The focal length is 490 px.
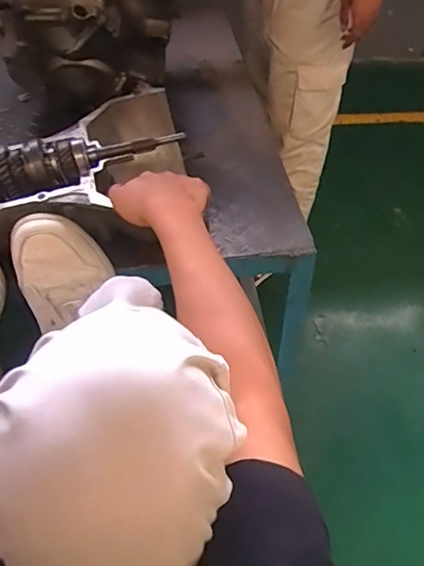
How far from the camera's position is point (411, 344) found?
137.8cm

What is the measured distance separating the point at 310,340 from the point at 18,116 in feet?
2.981

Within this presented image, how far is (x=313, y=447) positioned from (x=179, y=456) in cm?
111.4

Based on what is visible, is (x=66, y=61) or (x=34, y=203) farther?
(x=66, y=61)

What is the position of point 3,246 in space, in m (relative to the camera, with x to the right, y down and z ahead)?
(-0.242, -0.047, 0.634)

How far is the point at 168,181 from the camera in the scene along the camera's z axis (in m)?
0.575

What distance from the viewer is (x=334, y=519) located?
1101 mm

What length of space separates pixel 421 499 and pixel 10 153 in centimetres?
108.3

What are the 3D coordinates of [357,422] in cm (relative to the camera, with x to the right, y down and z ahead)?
(38.7, 35.9, 125.3)

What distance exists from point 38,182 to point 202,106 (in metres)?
0.459

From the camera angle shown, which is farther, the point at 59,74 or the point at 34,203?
the point at 59,74

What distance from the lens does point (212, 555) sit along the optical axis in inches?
9.85

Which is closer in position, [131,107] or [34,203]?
[34,203]

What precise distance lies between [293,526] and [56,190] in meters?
0.479

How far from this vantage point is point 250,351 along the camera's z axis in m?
0.381

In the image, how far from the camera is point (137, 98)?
0.747m

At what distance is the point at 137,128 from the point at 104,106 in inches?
2.82

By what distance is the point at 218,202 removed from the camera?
771 millimetres

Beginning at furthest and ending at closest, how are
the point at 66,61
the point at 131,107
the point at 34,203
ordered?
the point at 66,61 → the point at 131,107 → the point at 34,203

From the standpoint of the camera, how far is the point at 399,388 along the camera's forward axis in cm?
129.5

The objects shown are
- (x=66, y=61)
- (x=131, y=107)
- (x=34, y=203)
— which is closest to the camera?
(x=34, y=203)

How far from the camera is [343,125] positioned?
216.4 cm

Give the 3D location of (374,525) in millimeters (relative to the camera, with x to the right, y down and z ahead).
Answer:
(368, 535, 1078)
